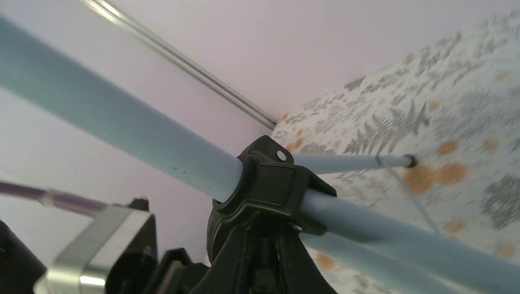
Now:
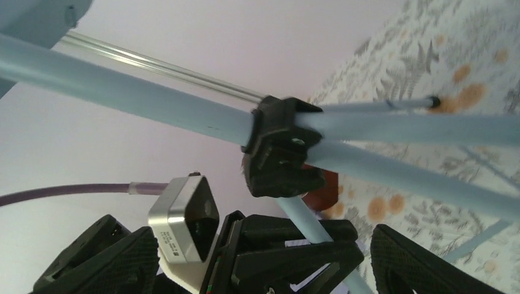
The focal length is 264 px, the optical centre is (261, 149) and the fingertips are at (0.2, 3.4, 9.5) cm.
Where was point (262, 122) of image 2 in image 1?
[254, 183]
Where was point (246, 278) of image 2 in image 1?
out of view
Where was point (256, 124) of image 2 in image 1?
[243, 179]
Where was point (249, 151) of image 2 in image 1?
[224, 212]
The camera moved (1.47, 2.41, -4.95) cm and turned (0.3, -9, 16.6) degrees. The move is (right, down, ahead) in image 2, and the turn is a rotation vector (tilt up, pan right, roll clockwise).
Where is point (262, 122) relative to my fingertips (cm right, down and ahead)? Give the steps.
Match in image 1: (254, 183)
Lens distortion: small
Without the rotation = (254, 183) rotated by (-0.3, 9, -16.6) degrees = (305, 179)
Disparity in y = 179 - 122 = 57 px
Pixels from centre = 179 - 149 = 30 px
Depth = (focal length * move down - pixels from centre * move ahead) / disparity = (264 * 2.41 - 30 * (-4.95)) / 57 = (636.24 - (-148.5)) / 57 = 784.74 / 57 = 13.8 cm
Right of the camera = (x - centre x) * depth / focal length = (262 - 261) * 13.8 / 264 = 0.1 cm
Down from the camera = (y - centre y) * depth / focal length = (122 - 149) * 13.8 / 264 = -1.4 cm
From the fingertips = (right, down, depth) - fingertips = (0.1, -1.4, 13.8) - (0.2, 3.4, 9.5) = (-0.1, -4.8, 4.3) cm
Between the fingers? no
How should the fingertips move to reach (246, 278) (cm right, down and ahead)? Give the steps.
Match in image 1: out of view, so can't triangulate
Estimated depth ≈ 16.1 cm
Right of the camera = (x - centre x) * depth / focal length = (246 - 261) * 16.1 / 264 = -0.9 cm
Down from the camera = (y - centre y) * depth / focal length = (278 - 149) * 16.1 / 264 = 7.9 cm
From the fingertips = (right, down, depth) - fingertips = (-0.9, 7.9, 16.1) - (0.2, 3.4, 9.5) = (-1.1, 4.5, 6.6) cm
Between the fingers? no
